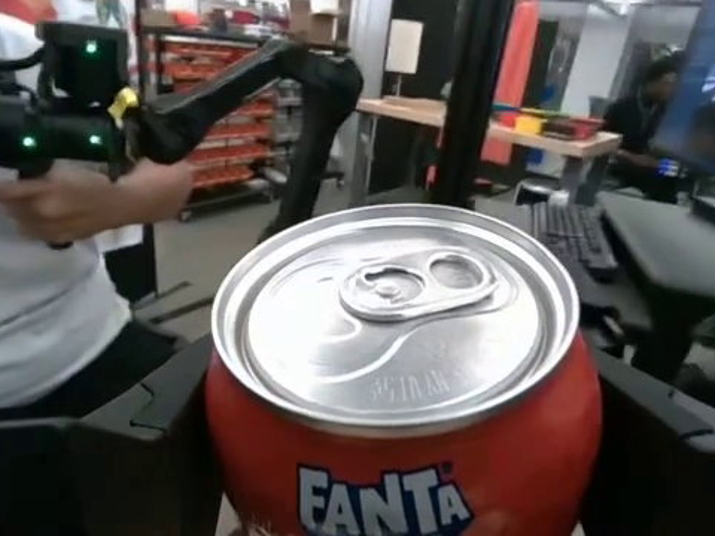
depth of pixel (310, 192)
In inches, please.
28.7
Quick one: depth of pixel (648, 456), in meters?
0.071
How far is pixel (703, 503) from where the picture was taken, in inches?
2.4
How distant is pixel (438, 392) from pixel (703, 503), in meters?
0.036
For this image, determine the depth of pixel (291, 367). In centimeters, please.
7.2
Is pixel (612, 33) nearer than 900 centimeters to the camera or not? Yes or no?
Yes
